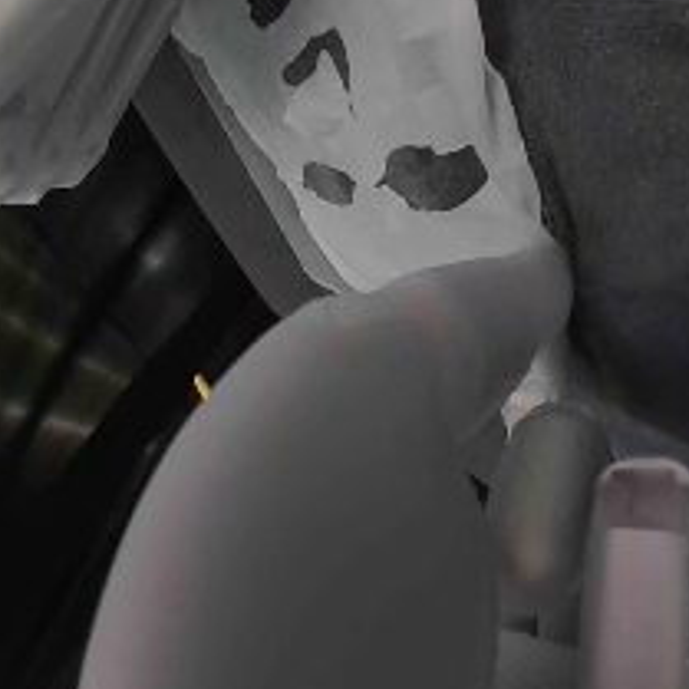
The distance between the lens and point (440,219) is 5.8 in.
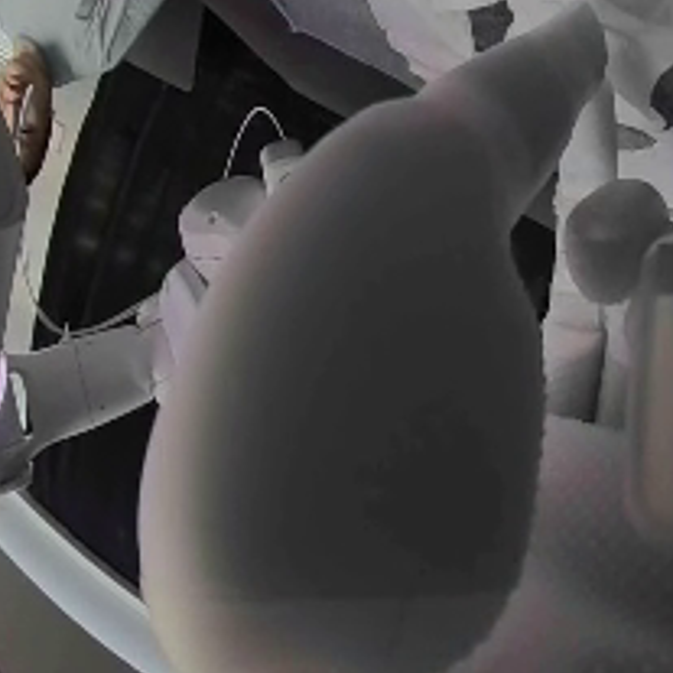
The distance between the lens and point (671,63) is 3.4 in.
